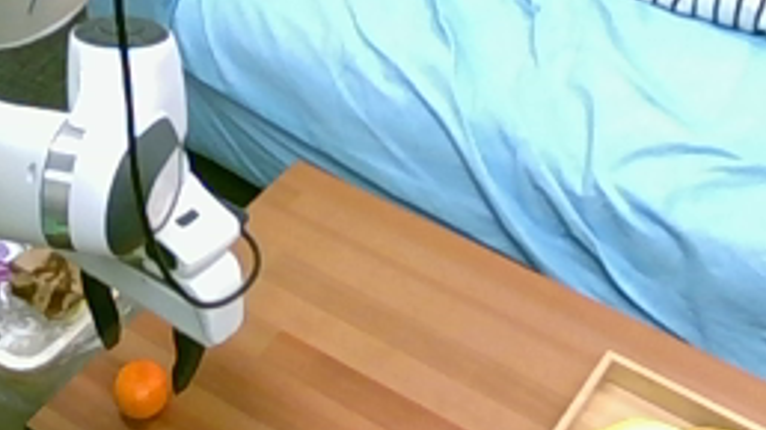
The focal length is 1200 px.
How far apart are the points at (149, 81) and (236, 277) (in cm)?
18.9
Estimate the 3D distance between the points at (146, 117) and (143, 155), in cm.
3.8
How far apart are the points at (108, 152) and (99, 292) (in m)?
0.279
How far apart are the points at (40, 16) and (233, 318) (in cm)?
40.2
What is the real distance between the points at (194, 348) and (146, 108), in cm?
27.0
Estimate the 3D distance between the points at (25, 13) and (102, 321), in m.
0.505
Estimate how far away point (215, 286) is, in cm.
93.9
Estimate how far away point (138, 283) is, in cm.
99.7
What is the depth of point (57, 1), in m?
0.618
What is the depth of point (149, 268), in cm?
97.8
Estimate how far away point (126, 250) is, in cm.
82.5
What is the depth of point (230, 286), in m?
0.952
